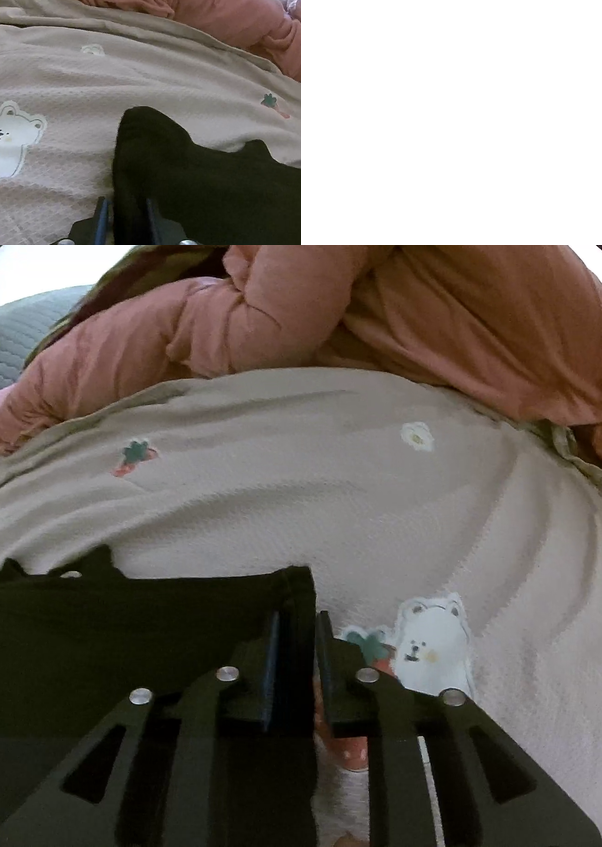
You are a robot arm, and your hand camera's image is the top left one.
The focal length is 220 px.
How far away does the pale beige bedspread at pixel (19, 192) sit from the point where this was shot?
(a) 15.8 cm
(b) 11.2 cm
(b) 11.2 cm
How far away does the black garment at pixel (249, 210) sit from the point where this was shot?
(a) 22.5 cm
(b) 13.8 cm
(b) 13.8 cm
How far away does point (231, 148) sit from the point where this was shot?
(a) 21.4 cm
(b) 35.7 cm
(a) 21.4 cm
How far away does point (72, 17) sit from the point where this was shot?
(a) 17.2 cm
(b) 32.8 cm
(b) 32.8 cm
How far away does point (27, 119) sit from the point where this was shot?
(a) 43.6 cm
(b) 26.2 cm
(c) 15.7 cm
(c) 15.7 cm
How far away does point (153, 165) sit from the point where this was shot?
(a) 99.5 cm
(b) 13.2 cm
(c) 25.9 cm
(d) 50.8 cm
(b) 13.2 cm
